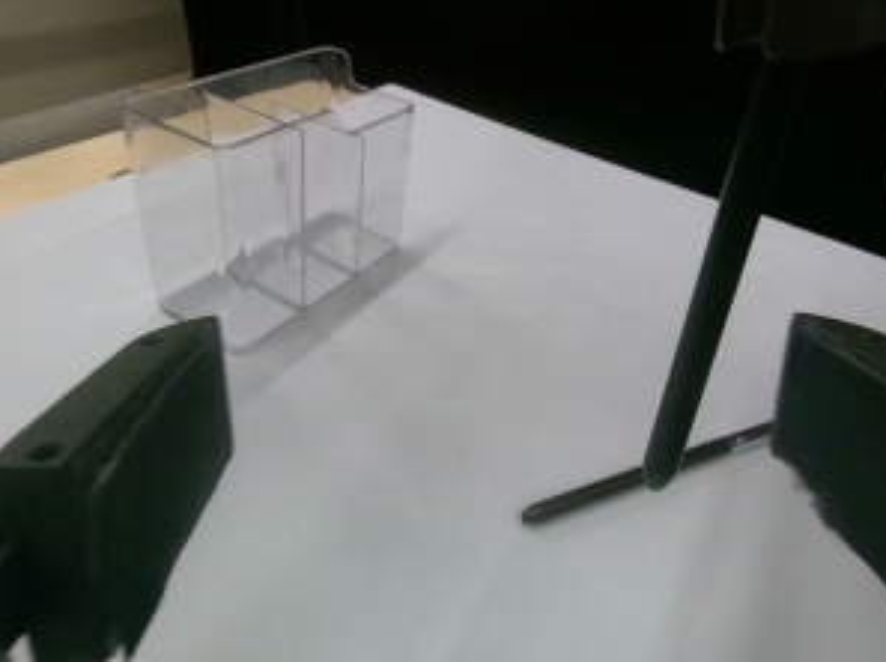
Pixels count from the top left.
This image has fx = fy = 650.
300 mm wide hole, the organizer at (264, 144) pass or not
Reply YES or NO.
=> YES
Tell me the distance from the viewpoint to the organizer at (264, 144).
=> Close to 23.8 cm.
